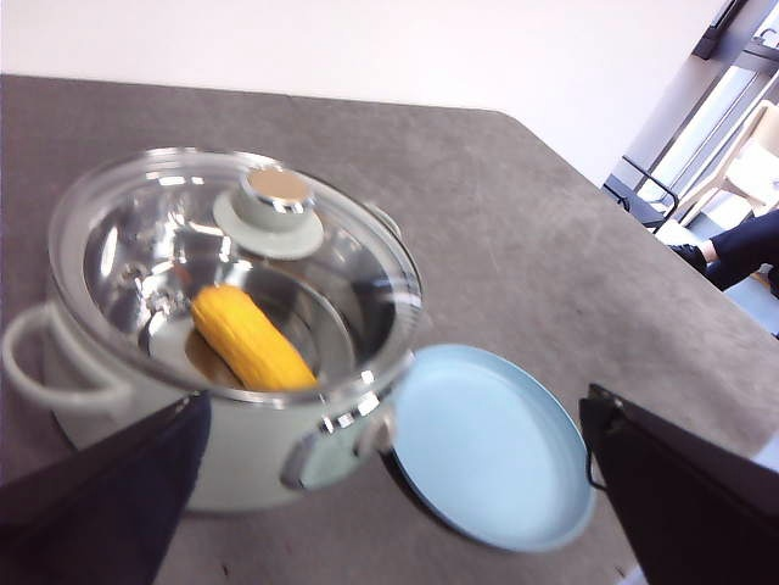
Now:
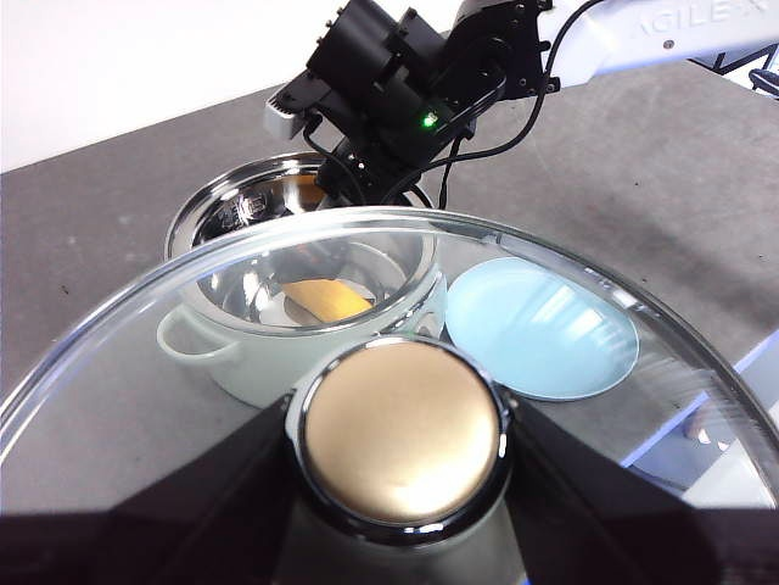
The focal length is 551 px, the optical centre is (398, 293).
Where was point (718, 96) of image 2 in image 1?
[649, 250]
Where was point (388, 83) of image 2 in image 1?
moved
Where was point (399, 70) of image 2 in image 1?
moved
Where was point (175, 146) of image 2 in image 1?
[86, 112]
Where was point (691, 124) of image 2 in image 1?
[627, 269]
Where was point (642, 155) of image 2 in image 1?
[585, 284]
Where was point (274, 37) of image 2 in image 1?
[242, 40]
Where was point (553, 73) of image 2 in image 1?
moved
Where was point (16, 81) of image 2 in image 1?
out of view
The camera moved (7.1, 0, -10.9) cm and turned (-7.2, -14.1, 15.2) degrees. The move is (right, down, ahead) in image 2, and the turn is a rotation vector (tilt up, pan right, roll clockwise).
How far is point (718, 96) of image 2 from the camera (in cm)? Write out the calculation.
Match in image 1: (649, 250)
Lens distortion: small
Without the rotation = (649, 250) rotated by (7.2, 14.1, -15.2) degrees = (811, 69)
Parallax in x = 811 - 718 = 93 px
Pixels from centre = 811 - 398 = 413 px
Depth = (focal length * move right - pixels from centre * move ahead) / parallax = (551 * 7.1 - 413 * (-10.9)) / 93 = (3912.1 - (-4501.7)) / 93 = 8413.8 / 93 = 90.5 cm
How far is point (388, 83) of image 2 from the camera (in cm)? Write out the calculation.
Match in image 1: it moved, so can't triangulate
Depth ~ 38.4 cm
